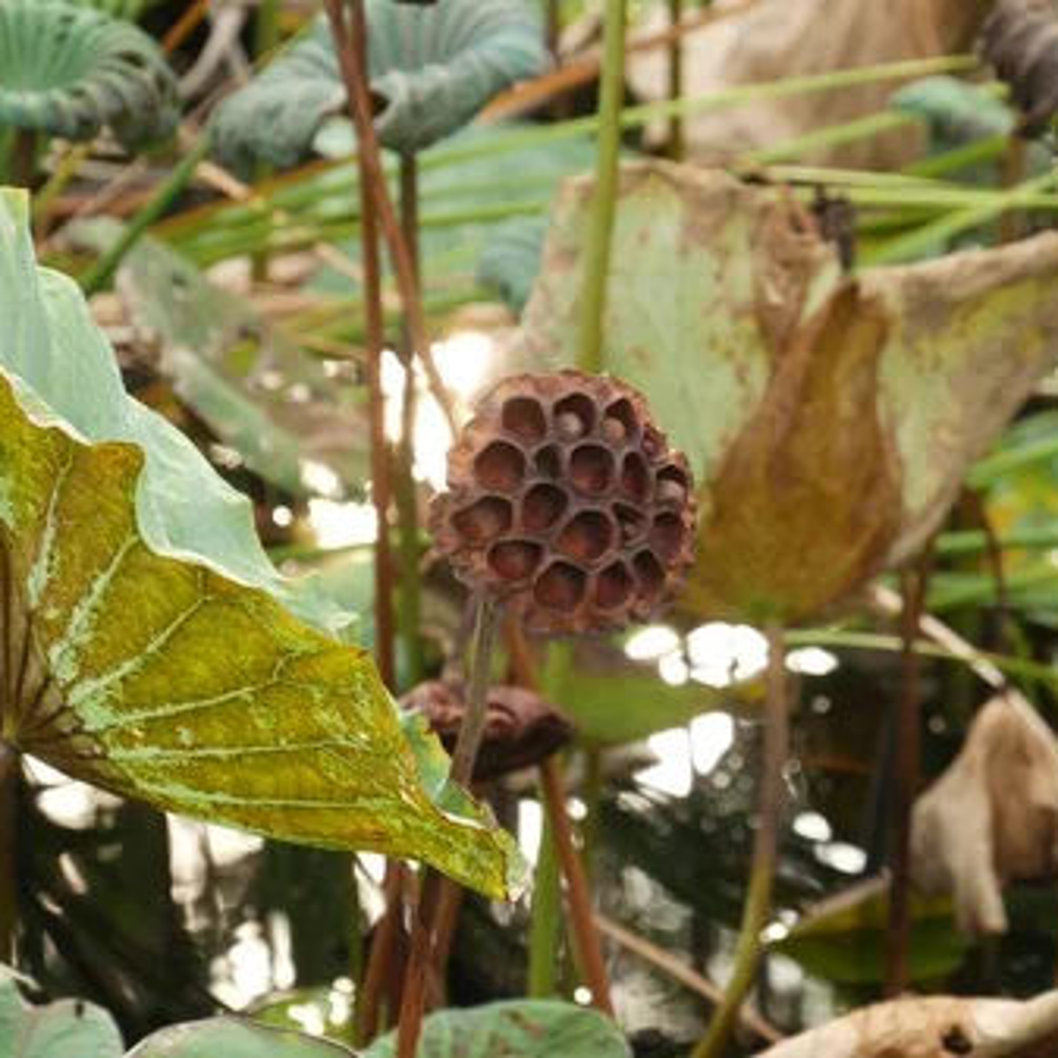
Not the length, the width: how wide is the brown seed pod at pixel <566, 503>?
about 92 millimetres
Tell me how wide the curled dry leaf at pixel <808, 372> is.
about 220 millimetres
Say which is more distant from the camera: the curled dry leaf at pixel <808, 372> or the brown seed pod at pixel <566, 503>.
the curled dry leaf
